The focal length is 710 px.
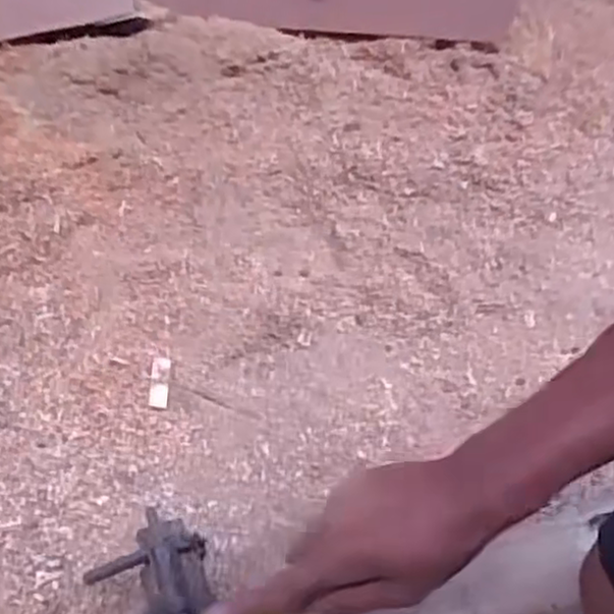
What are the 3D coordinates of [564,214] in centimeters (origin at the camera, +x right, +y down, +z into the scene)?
(26.2, -8.6, 80.9)

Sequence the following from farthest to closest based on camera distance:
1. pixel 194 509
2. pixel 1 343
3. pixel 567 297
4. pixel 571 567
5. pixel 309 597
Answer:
1. pixel 567 297
2. pixel 1 343
3. pixel 194 509
4. pixel 571 567
5. pixel 309 597

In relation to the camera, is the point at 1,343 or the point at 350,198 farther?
the point at 350,198

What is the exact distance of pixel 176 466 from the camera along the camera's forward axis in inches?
24.39

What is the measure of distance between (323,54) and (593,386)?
52.7 centimetres

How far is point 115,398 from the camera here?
0.639m

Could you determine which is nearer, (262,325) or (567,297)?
(262,325)

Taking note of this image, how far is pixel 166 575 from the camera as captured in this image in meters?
0.455

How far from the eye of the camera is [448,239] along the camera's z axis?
0.769 metres

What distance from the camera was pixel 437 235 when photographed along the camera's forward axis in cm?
77.7

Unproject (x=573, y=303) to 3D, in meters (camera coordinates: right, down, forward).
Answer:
(0.263, 0.005, 0.764)

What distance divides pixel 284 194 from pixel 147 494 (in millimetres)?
341

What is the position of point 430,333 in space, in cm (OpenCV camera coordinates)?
(11.8, 3.2, 72.5)

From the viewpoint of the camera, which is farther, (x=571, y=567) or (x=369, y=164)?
(x=369, y=164)

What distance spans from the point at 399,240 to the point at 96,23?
1.243 ft

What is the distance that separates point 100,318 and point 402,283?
0.991 feet

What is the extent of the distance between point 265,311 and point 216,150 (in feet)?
0.611

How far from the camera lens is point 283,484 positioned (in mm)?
622

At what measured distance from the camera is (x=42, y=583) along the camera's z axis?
0.549 meters

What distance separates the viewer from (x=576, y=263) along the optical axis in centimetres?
79.1

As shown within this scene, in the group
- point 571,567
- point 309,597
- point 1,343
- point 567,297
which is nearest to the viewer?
point 309,597

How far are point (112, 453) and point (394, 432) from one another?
261 millimetres

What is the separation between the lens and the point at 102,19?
775 mm
